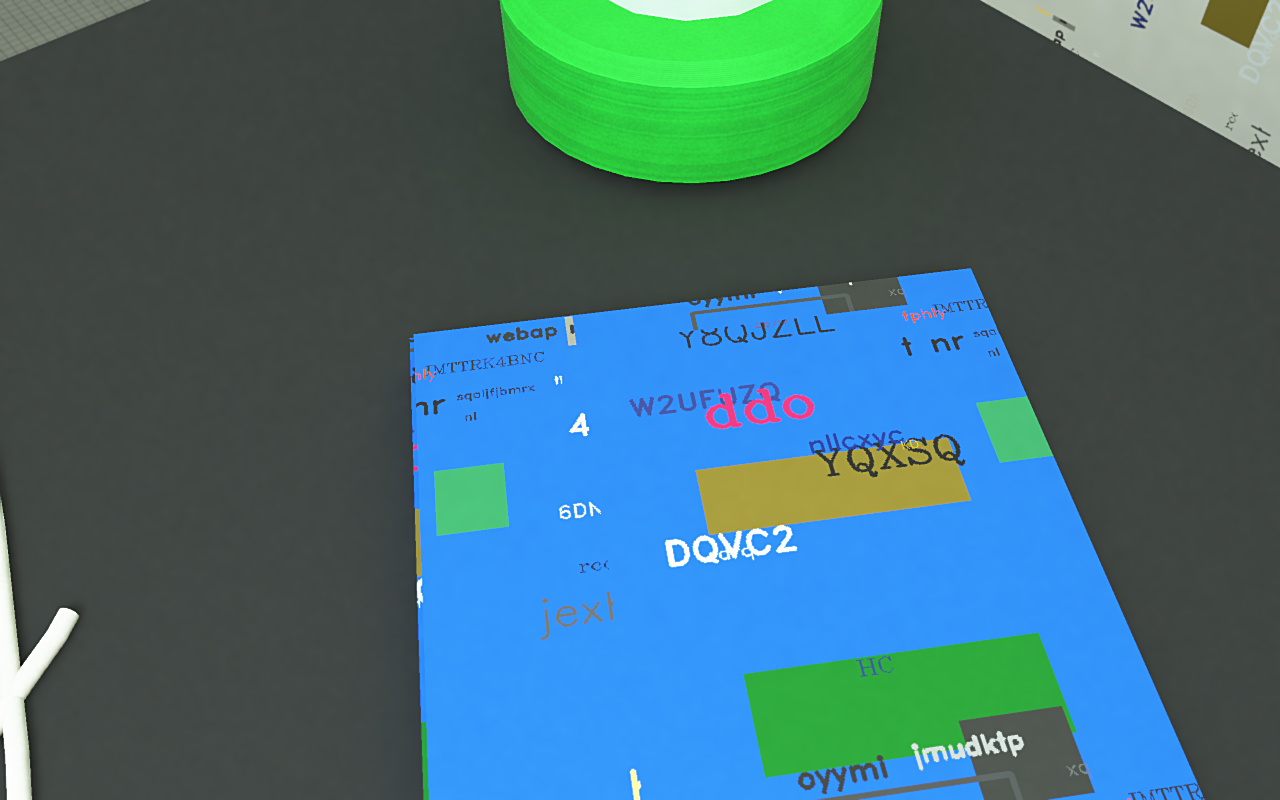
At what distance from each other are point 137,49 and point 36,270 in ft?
0.278

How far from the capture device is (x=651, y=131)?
280 millimetres

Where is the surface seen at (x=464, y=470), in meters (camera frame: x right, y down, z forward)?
(-0.033, 0.013, 0.230)

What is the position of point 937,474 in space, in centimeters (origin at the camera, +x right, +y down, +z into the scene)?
(5.5, 1.4, 22.7)

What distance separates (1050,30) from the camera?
1.878 feet

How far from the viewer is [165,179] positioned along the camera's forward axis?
301 mm

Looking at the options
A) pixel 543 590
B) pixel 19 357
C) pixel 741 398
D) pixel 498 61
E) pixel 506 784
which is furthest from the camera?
pixel 498 61

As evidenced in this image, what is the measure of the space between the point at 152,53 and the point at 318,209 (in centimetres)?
8.5

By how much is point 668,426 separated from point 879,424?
4.0cm

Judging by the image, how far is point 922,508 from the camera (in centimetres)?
22.3

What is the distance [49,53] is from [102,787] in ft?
0.714

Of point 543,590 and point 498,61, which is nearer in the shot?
point 543,590

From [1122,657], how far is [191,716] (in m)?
0.157

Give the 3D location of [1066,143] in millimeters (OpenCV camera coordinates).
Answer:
(104, -63, 302)

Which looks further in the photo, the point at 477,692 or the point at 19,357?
the point at 19,357

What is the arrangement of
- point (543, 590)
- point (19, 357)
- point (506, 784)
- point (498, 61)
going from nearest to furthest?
point (506, 784), point (543, 590), point (19, 357), point (498, 61)

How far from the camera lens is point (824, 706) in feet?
0.653

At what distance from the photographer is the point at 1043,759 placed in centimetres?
19.3

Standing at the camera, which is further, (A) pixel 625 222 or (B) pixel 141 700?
(A) pixel 625 222

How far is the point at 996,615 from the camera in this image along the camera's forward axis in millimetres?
209

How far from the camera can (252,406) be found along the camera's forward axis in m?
0.255

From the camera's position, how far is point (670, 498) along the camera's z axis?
225mm

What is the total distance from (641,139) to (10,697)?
6.70 inches
